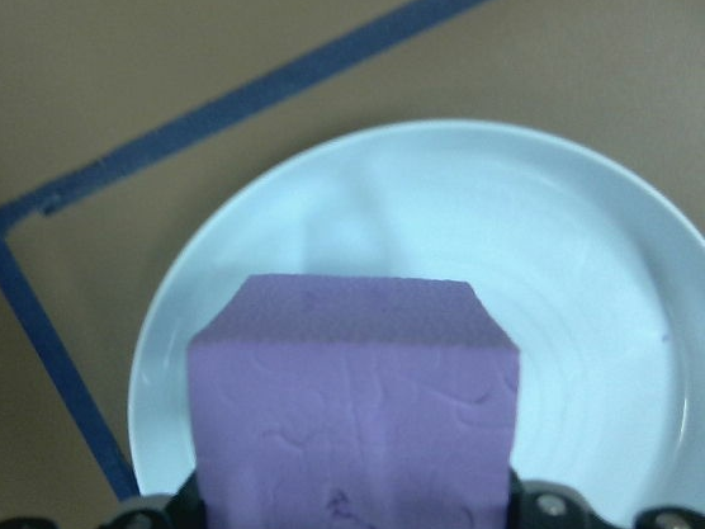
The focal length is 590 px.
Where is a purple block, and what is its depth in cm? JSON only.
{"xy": [356, 405], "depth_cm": 11.3}
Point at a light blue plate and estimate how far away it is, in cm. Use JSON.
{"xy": [604, 316], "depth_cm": 18.9}
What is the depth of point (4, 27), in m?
0.184
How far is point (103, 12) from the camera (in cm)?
18.1
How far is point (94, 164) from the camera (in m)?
0.191
